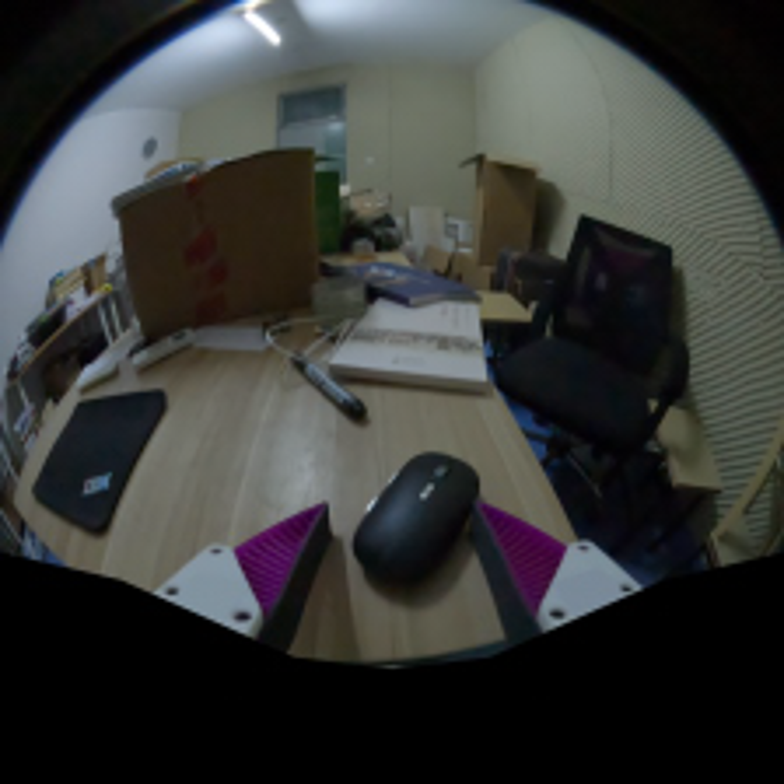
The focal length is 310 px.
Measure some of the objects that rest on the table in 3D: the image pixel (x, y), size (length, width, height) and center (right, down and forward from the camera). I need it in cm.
black computer mouse: [414, 523]; [8.2, 5.1, 4.4]; [1.5, 8.1, 17.2] cm

